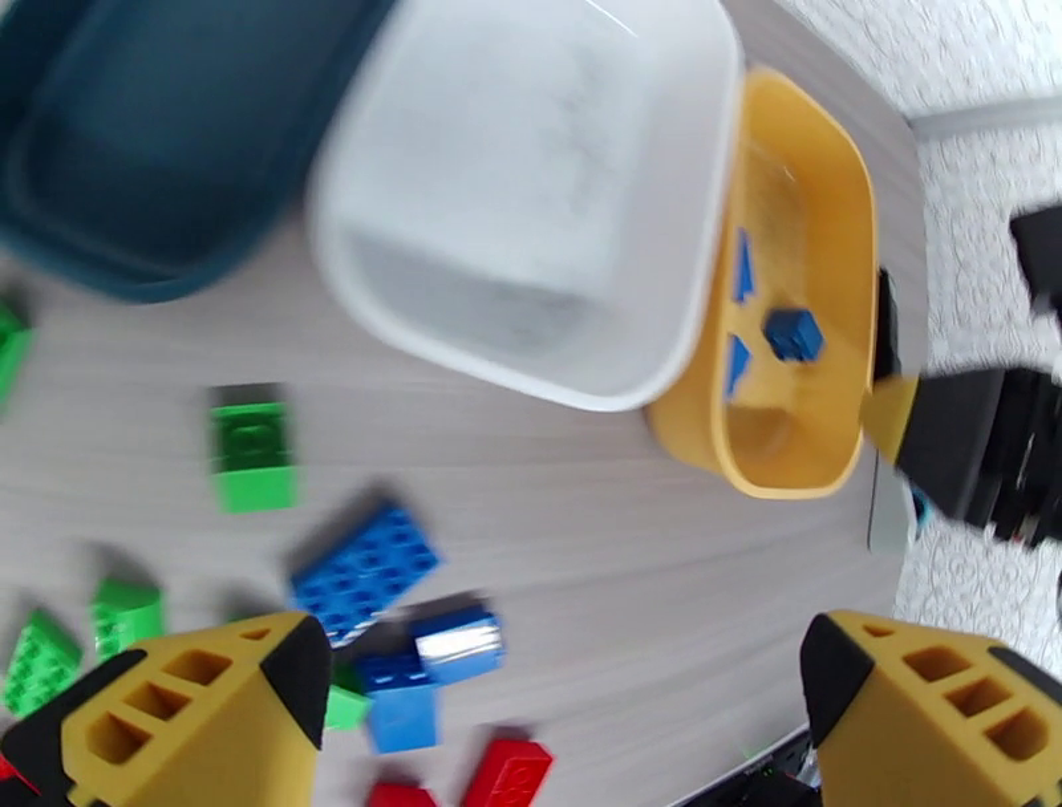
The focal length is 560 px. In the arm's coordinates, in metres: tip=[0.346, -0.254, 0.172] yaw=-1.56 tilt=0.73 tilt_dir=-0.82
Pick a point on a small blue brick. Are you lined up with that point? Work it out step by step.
Small blue brick: pixel (385, 559)
Going straight down, the gripper lands at: (341, 502)
Error right in the picture ≈ 0.014 m
Error up in the picture ≈ -0.022 m
Picture right, in the arm's axes = (cos(yaw), sin(yaw)) = (cos(-1.56), sin(-1.56)) = (0.011, -1.000)
Picture up, in the arm's axes = (-sin(yaw), cos(yaw)) = (1.000, 0.011)
Move = error right × picture right + error up × picture up = 0.014 × (0.011, -1.000) + (-0.022) × (1.000, 0.011) = (-0.022, -0.014) m
Goal = tip + move = (0.346, -0.254) + (-0.022, -0.014) = (0.324, -0.268) m
Length of the move = √((-0.022)² + (-0.014)²) = 0.026 m
Lined up (within 0.02 m)? 0.026 ≥ 0.02, so no
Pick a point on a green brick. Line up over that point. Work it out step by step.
Green brick: pixel (252, 455)
Going straight down, the gripper lands at: (341, 502)
Error right in the picture ≈ -0.039 m
Error up in the picture ≈ 0.023 m
Picture right, in the arm's axes = (cos(yaw), sin(yaw)) = (cos(-1.56), sin(-1.56)) = (0.011, -1.000)
Picture up, in the arm's axes = (-sin(yaw), cos(yaw)) = (1.000, 0.011)
Move = error right × picture right + error up × picture up = -0.039 × (0.011, -1.000) + 0.023 × (1.000, 0.011) = (0.023, 0.039) m
Goal = tip + move = (0.346, -0.254) + (0.023, 0.039) = (0.369, -0.215) m
Length of the move = √(0.023² + 0.039²) = 0.045 m
Already lined up (within 0.02 m)? 0.045 ≥ 0.02, so no
